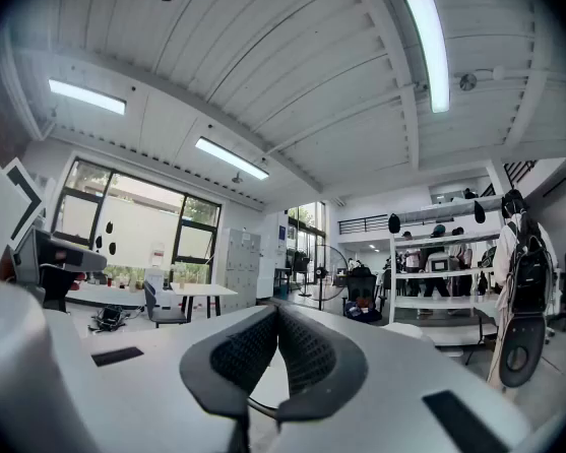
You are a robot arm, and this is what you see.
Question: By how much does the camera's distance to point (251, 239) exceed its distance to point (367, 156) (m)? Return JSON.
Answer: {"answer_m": 1.57}

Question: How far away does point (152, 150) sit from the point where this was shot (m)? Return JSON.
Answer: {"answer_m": 2.50}

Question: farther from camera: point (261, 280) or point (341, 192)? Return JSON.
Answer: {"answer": "point (261, 280)"}

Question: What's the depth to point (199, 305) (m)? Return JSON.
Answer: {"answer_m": 3.05}

